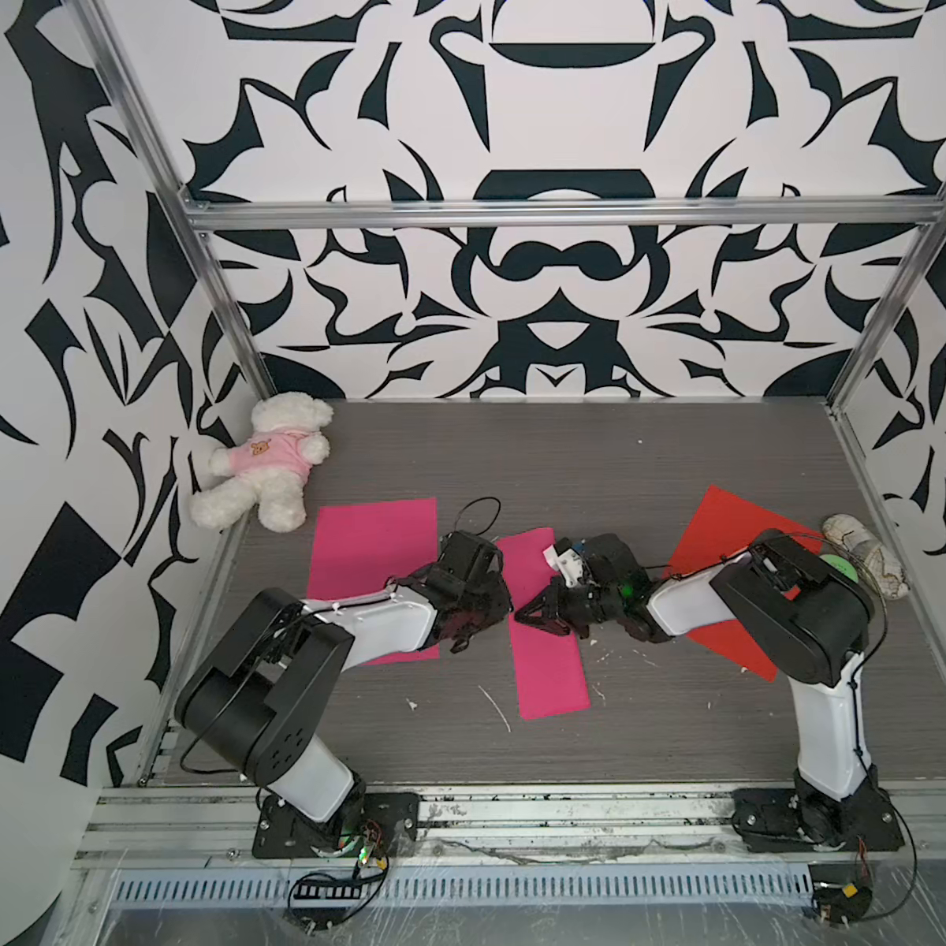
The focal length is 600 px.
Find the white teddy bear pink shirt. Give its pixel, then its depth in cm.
(269, 473), 101.5 cm
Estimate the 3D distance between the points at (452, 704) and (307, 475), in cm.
48.1
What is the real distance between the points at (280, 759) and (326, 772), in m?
0.162
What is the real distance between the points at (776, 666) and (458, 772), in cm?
45.9
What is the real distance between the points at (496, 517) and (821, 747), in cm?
46.3
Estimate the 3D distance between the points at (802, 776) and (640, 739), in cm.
22.0
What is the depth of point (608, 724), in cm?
83.3
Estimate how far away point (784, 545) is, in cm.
58.9
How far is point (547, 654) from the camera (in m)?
0.891
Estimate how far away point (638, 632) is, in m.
0.765
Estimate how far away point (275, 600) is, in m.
0.498
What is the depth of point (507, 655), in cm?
90.0
